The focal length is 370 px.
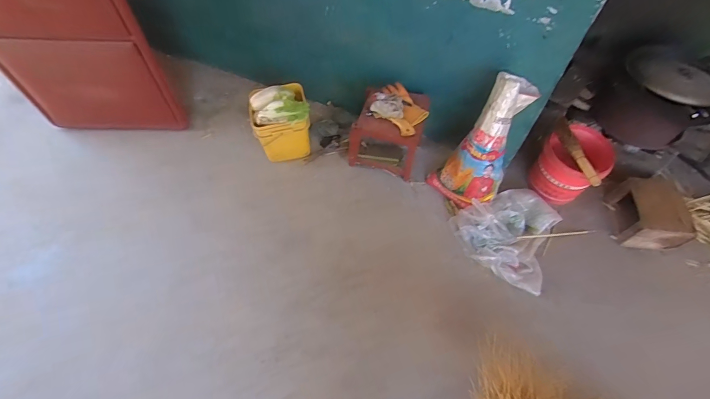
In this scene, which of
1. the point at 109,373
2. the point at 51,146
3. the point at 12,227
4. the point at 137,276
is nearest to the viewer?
the point at 109,373

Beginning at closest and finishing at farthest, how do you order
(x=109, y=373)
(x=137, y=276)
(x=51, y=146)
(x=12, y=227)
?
(x=109, y=373) → (x=137, y=276) → (x=12, y=227) → (x=51, y=146)

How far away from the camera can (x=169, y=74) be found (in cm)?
206.5

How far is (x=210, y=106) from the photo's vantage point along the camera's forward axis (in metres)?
2.076

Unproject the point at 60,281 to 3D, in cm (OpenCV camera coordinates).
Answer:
(-112.5, 31.4, 141.3)

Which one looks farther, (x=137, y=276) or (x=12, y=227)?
(x=12, y=227)

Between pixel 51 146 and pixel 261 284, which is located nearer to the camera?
pixel 261 284

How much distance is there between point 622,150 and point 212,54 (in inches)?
86.66

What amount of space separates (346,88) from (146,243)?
115.3 cm

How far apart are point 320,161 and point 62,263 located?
3.758 ft

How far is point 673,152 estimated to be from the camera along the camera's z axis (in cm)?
192.2

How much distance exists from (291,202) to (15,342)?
112.0cm

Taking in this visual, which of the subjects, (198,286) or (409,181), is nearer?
(198,286)

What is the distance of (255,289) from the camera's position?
57.63 inches

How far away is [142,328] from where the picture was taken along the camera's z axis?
4.460 feet

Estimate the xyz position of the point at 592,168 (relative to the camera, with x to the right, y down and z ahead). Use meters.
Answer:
(0.991, -0.129, 1.543)

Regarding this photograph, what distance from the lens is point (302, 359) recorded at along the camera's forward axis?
1373 millimetres

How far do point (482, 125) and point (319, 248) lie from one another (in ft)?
2.710

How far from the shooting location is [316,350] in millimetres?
1396

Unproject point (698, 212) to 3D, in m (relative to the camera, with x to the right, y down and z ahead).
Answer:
(1.708, 0.064, 1.844)

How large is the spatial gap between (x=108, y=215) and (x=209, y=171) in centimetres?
45.1

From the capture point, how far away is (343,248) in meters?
1.591

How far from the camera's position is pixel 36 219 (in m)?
1.601
